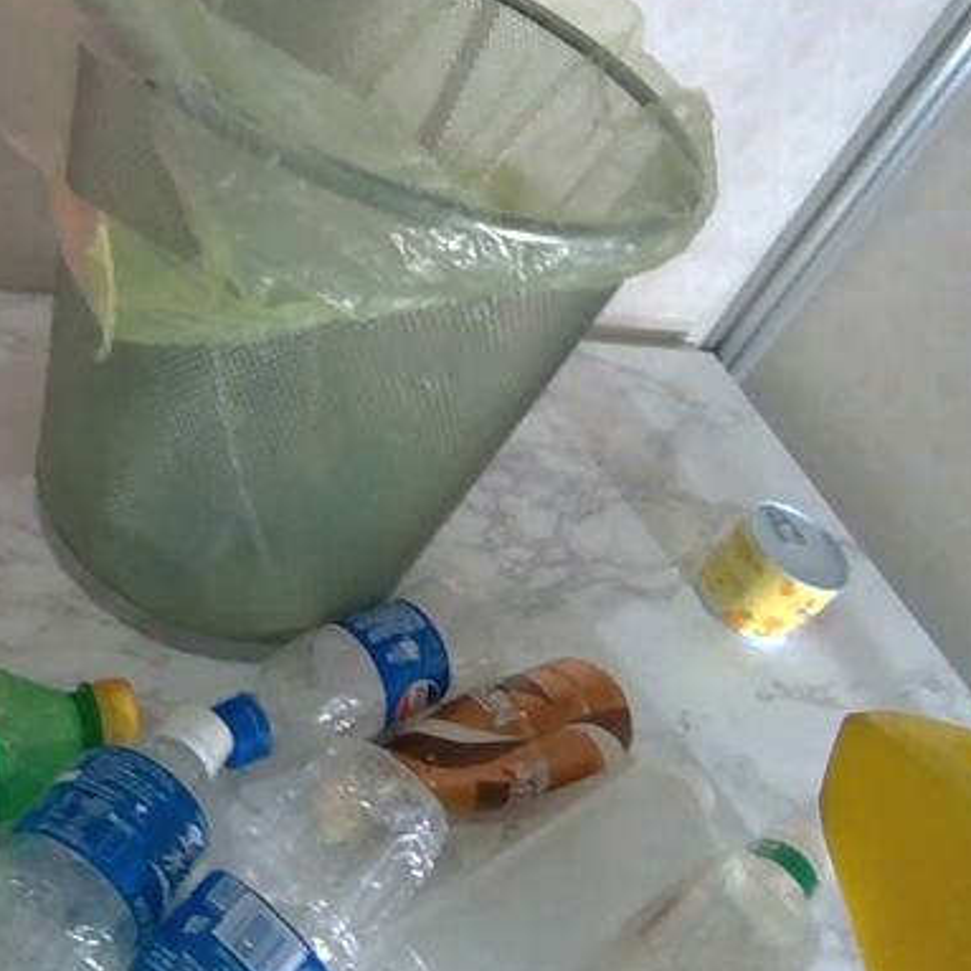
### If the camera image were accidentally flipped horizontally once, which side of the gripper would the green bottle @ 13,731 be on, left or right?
Right.

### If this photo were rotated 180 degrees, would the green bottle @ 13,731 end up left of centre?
No.

